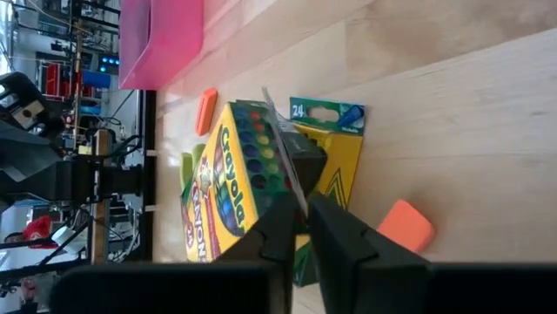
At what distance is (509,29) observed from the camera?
0.112 metres

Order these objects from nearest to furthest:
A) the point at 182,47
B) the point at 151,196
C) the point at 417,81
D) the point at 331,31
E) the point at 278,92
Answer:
the point at 417,81
the point at 331,31
the point at 278,92
the point at 182,47
the point at 151,196

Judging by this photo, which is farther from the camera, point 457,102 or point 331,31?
point 331,31

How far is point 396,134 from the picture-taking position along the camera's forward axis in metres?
0.150

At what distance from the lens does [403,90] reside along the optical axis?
148 mm

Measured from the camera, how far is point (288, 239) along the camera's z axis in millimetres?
68

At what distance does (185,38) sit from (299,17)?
0.653 feet

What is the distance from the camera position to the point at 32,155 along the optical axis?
0.662 feet

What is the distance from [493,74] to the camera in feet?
0.381

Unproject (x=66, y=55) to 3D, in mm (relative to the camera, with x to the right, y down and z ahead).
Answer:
(-3506, -1656, 4682)

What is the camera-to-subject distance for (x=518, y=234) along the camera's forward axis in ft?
0.355

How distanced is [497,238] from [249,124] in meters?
0.117

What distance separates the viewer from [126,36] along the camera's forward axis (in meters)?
0.539

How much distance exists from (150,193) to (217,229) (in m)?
0.457

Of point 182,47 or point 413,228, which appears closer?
point 413,228

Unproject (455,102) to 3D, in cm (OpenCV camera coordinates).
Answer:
(8.1, -2.4, 12.8)

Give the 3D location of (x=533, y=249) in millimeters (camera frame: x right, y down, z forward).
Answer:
(95, 35, 105)

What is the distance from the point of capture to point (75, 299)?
34 mm

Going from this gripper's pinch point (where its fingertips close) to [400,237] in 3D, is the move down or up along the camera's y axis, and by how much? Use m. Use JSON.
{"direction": "down", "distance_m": 0.022}

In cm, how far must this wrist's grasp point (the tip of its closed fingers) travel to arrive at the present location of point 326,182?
5.6

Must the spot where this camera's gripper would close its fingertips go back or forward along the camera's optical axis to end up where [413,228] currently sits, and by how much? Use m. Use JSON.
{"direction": "forward", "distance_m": 0.024}

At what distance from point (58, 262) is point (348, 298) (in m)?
2.057

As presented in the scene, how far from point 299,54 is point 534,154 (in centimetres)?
15.7

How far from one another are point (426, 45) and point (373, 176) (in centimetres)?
7.2

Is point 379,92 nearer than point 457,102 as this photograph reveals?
No

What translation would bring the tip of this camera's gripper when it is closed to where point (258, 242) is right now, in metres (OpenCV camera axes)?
(-0.015, 0.002, -0.043)

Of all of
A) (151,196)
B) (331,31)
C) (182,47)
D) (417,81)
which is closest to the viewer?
(417,81)
